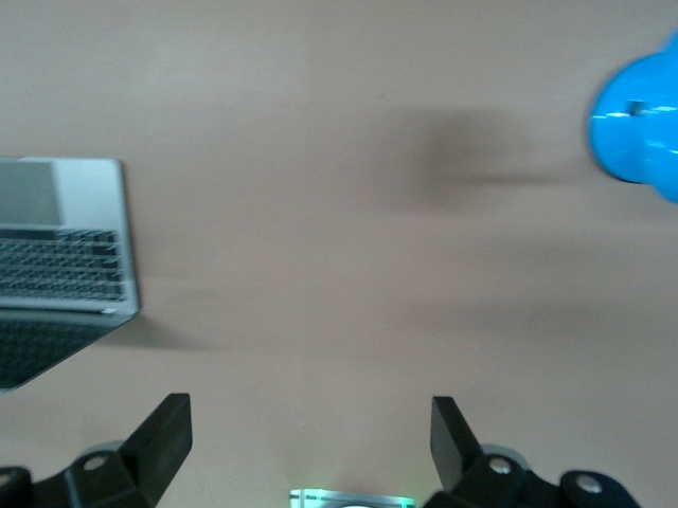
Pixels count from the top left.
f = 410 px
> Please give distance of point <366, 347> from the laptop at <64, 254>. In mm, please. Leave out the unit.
430
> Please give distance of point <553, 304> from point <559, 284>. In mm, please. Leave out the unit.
28
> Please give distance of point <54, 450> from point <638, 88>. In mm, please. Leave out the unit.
945
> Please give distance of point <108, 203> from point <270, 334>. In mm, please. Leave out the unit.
274
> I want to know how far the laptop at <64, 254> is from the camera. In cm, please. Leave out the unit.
55.2
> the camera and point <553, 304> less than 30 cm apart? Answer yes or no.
No
